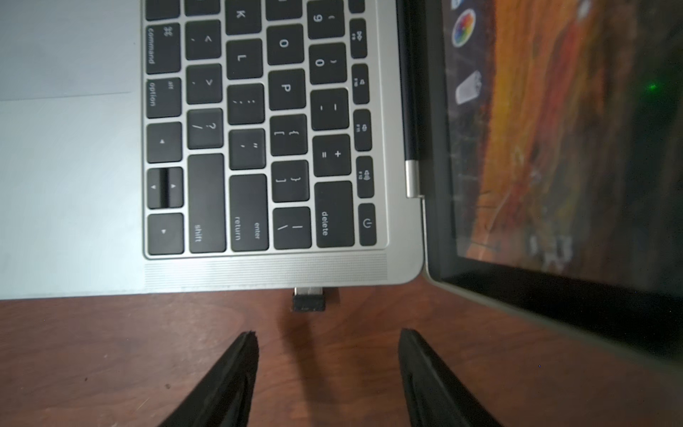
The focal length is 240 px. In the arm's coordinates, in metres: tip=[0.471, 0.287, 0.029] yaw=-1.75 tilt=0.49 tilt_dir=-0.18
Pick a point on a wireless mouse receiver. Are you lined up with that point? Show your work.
Wireless mouse receiver: pixel (310, 300)
Spot straight below the gripper: (333, 327)
Offset right in the picture ~ -0.011 m
Offset up in the picture ~ 0.013 m
Picture right, in the arm's axes = (cos(yaw), sin(yaw)) = (cos(-1.75), sin(-1.75)) = (-0.178, -0.984)
Picture up, in the arm's axes = (-sin(yaw), cos(yaw)) = (0.984, -0.178)
Move = offset right * picture right + offset up * picture up = -0.011 * (-0.178, -0.984) + 0.013 * (0.984, -0.178) = (0.015, 0.009) m
Target = tip + move = (0.471, 0.287) + (0.015, 0.009) = (0.486, 0.296) m
Length of the move = sqrt(0.015**2 + 0.009**2) = 0.017 m
Lined up (within 0.02 m)? 0.017 < 0.02, so yes
